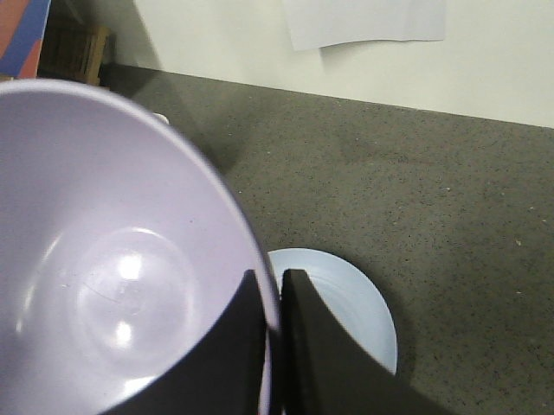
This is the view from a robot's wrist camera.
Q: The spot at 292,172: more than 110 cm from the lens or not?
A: No.
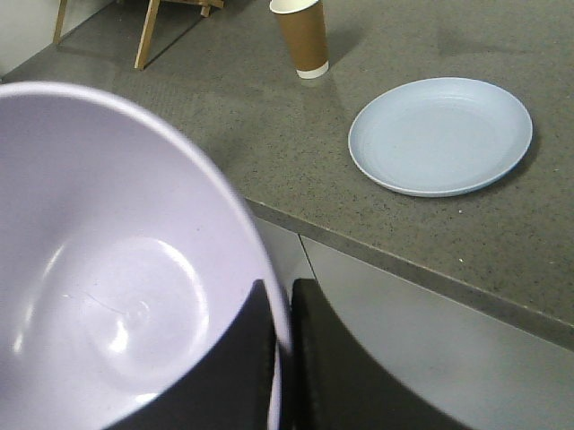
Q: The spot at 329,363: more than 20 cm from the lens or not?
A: No.
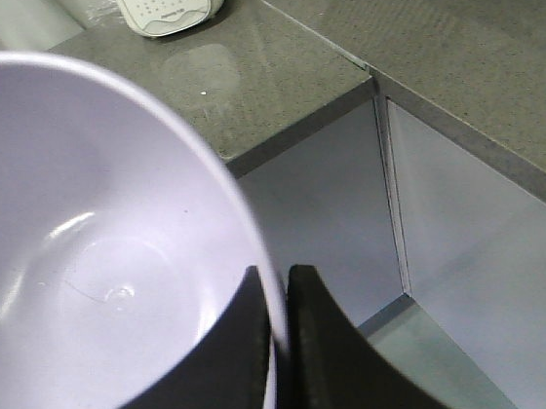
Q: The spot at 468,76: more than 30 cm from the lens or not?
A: Yes.
